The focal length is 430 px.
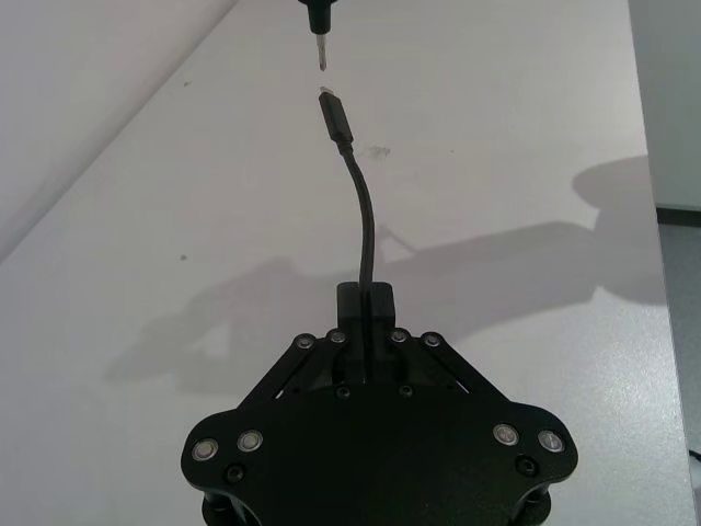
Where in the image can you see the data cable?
(365, 219)

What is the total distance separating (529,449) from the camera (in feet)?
0.33

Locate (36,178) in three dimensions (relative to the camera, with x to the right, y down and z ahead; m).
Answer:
(-0.321, -0.089, 0.438)

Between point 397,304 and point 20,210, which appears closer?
point 397,304

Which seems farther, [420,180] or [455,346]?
[420,180]

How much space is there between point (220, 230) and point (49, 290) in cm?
15.5

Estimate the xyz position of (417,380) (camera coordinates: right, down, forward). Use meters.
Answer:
(0.022, 0.038, 0.141)

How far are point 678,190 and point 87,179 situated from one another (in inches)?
61.62

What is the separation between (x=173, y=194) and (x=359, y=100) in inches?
8.22

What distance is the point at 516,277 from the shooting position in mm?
279

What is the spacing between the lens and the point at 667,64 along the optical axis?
101.3 centimetres

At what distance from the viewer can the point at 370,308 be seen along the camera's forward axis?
0.541 feet

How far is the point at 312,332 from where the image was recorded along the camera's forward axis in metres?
0.29

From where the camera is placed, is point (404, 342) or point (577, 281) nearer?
point (404, 342)

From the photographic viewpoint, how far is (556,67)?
1.331 ft

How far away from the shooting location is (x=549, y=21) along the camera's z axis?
45.9 centimetres

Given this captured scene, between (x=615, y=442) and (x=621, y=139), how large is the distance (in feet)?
0.77

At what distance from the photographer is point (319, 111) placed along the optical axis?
447 mm
